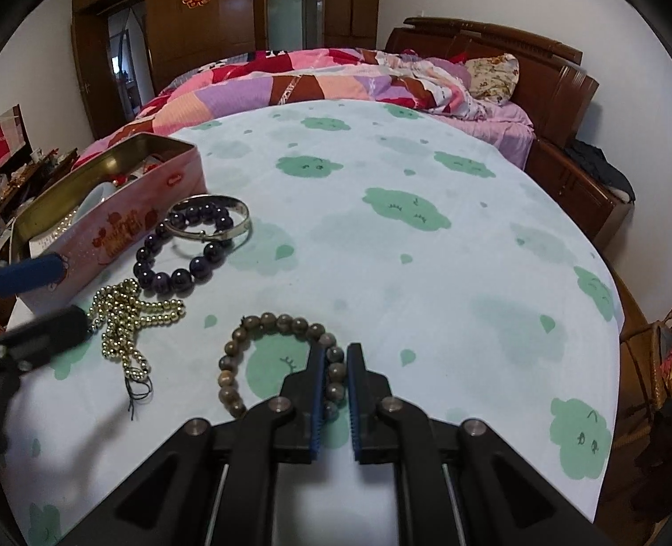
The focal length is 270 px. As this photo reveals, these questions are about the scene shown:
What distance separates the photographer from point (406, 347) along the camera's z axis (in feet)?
0.406

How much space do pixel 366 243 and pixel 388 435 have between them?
124mm

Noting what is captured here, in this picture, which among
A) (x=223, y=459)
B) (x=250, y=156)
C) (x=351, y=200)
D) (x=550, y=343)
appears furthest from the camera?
(x=250, y=156)

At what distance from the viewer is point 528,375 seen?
0.107 meters

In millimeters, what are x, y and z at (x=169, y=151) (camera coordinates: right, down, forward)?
(-171, -128, 223)

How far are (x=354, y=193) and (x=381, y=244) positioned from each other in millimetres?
61

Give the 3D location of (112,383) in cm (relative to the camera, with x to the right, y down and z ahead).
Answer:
(-12.0, 5.8, 10.0)

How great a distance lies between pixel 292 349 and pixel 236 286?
0.173 feet

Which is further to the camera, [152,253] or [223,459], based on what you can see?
[152,253]

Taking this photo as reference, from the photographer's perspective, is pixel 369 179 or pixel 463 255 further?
pixel 369 179

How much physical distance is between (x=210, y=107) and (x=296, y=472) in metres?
0.877

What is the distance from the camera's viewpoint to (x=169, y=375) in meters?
0.110

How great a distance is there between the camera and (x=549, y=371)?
10.5 cm

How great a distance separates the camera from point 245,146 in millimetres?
277

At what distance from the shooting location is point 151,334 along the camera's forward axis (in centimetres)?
12.4

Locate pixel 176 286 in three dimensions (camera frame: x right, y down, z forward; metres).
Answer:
(-0.095, 0.007, 0.142)

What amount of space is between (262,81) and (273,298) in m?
0.863

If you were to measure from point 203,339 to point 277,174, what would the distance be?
16.3cm

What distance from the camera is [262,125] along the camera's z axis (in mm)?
321

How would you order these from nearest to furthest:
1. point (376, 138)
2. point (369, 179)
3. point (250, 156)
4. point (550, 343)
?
point (550, 343), point (369, 179), point (250, 156), point (376, 138)

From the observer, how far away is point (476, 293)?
14.4 cm

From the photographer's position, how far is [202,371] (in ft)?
0.370
